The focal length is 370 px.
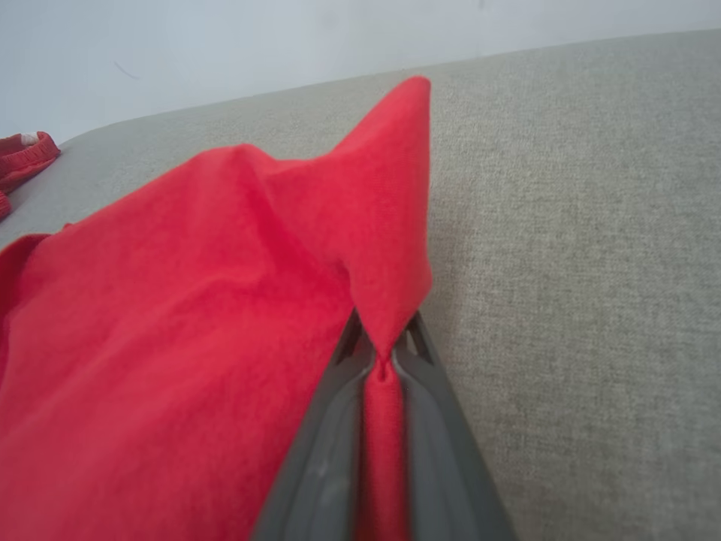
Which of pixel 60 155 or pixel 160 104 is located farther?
pixel 160 104

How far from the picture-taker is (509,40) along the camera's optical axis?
375 mm

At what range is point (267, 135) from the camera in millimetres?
263

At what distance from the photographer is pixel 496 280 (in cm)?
12.9

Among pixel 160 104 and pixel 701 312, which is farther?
pixel 160 104

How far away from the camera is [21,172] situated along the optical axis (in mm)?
403

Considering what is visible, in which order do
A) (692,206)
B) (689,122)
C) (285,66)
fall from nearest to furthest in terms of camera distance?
(692,206) → (689,122) → (285,66)

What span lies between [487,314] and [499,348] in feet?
0.043

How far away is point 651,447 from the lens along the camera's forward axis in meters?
0.086

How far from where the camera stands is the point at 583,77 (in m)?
0.198

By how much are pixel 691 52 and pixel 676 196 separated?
0.133 metres

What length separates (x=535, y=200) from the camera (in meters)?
0.146

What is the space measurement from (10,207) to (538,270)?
1.448ft

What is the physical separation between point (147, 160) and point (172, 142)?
1.01 inches

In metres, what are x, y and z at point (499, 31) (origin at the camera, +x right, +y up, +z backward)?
(0.148, 0.255, -0.373)

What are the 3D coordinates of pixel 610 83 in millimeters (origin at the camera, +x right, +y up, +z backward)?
(137, 102, -185)

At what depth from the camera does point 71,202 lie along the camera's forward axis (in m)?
0.302

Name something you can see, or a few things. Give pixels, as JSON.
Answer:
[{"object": "red garment", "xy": [164, 315]}]
